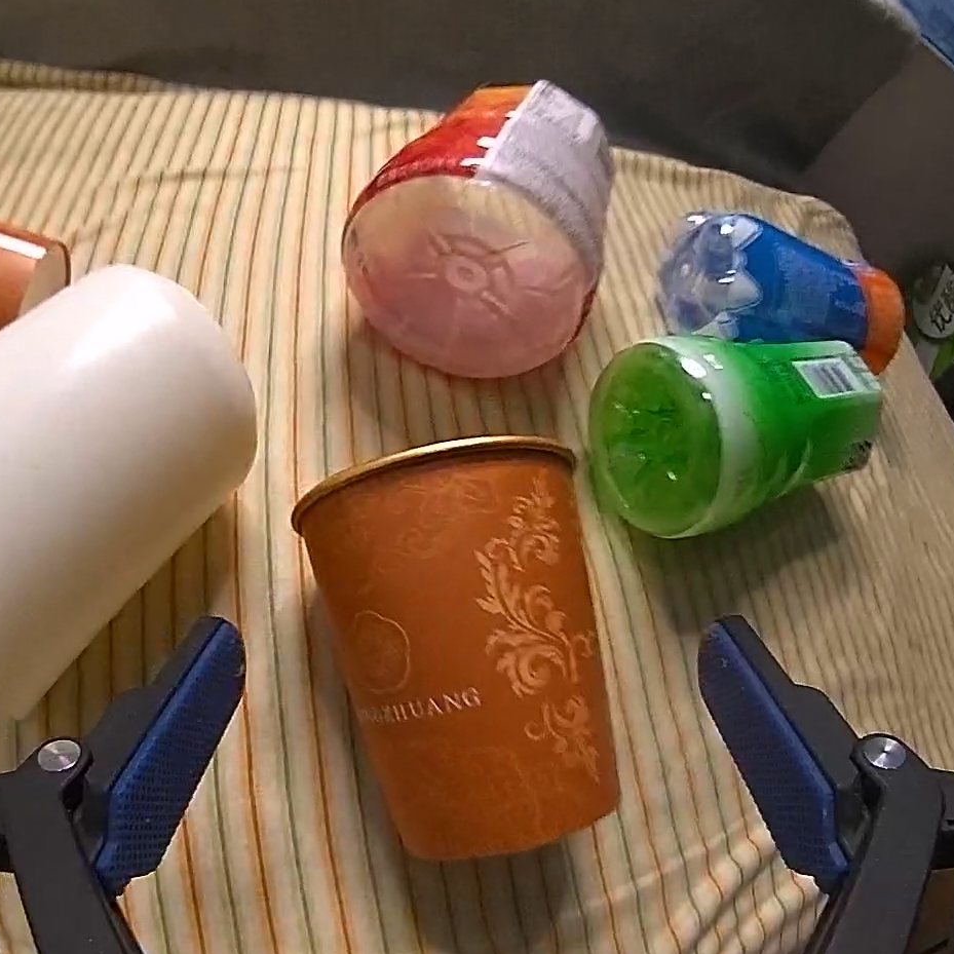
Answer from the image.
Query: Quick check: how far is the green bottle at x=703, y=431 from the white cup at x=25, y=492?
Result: 166 millimeters
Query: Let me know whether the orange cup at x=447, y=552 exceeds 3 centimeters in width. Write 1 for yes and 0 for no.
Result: 1
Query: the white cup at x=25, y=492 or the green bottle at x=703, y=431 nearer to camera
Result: The white cup
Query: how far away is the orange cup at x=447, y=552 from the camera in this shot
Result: 119 millimeters
